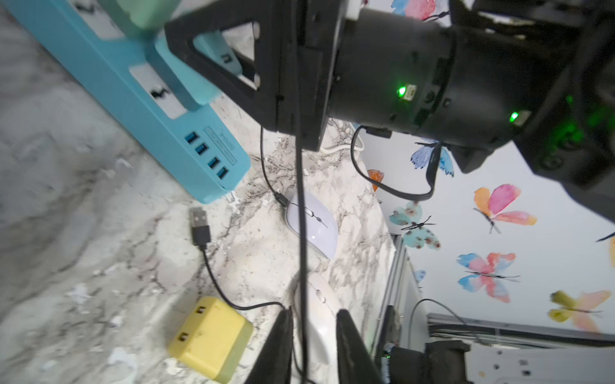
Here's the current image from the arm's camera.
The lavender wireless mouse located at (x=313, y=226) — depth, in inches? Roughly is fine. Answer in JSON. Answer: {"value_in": 11}
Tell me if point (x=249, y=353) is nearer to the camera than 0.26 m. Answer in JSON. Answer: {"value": true}
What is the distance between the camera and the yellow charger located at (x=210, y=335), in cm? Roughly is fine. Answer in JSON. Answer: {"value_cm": 15}
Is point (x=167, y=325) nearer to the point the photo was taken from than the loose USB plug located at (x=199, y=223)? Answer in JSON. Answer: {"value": true}
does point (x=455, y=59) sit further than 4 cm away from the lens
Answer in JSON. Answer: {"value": true}
